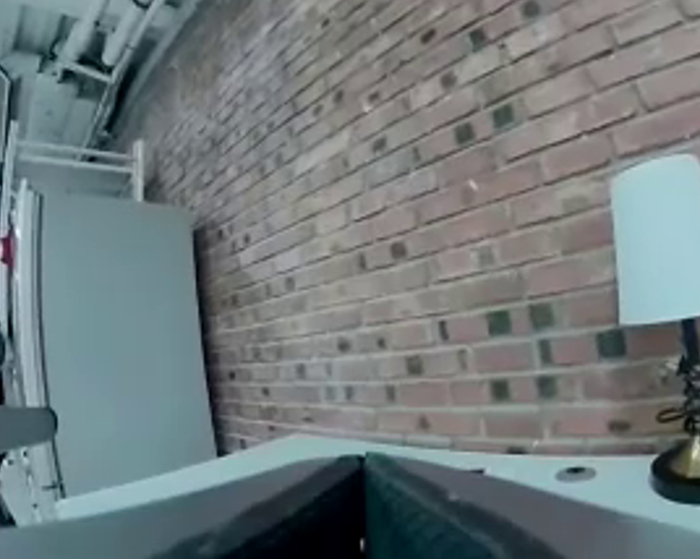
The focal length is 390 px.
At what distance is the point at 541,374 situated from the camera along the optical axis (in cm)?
58.8

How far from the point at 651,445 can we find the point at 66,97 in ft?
9.758

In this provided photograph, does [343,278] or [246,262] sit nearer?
[343,278]

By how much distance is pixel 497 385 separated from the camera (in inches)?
25.16

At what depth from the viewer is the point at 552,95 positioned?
55.7 cm

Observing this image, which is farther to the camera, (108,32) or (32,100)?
(32,100)

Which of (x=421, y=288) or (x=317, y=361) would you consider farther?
(x=317, y=361)

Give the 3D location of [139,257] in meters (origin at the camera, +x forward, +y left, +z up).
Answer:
(1.139, 0.648, 0.066)

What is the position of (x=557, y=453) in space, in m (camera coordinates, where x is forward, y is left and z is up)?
(0.564, -0.333, -0.284)

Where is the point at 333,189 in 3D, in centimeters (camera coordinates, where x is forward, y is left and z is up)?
(90.6, 4.0, 21.1)

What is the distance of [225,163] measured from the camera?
1255 mm

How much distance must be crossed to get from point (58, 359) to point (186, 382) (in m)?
0.382

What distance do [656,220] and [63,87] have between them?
108.36 inches

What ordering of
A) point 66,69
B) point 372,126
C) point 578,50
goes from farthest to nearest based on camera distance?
point 66,69 → point 372,126 → point 578,50

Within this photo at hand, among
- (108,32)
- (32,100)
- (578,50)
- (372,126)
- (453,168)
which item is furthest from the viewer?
(32,100)

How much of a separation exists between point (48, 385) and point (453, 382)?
102.2cm

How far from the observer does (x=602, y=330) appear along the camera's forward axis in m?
0.523

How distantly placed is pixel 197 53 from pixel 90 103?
1.165 meters

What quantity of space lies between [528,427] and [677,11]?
0.699m

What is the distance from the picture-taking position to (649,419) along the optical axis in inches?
18.55

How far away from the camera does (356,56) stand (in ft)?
2.782

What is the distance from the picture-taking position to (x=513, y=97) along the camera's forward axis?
1.984ft

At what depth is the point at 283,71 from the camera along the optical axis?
1.041 m
